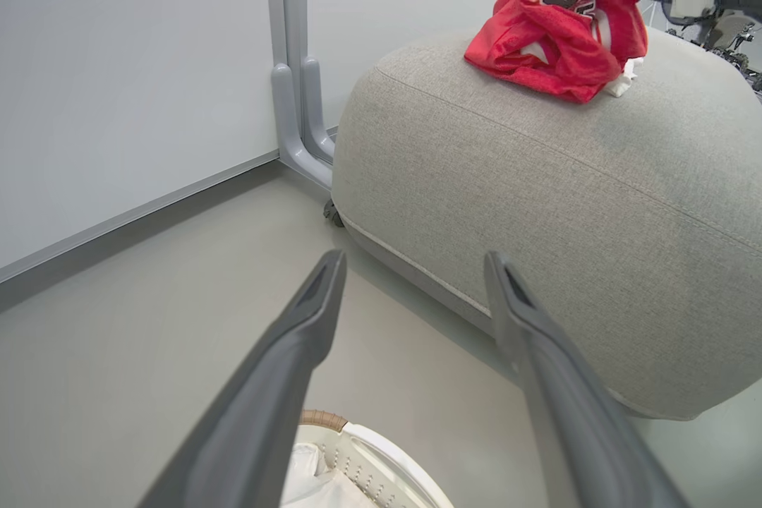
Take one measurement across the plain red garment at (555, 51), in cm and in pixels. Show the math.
Real size ≈ 18.0 cm
Edge pixels: (466, 51), (645, 51)
Size in the image = 645 - 466 = 179 px
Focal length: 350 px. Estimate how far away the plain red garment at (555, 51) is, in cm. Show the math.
Depth = focal length × real size / size in the image = 350 × 18.0 / 179 = 35.2 cm
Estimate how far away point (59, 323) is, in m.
0.436
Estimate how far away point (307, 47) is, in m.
0.622
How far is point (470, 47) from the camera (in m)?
0.394
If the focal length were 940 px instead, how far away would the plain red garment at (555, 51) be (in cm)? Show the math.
Depth = focal length × real size / size in the image = 940 × 18.0 / 179 = 94.5 cm
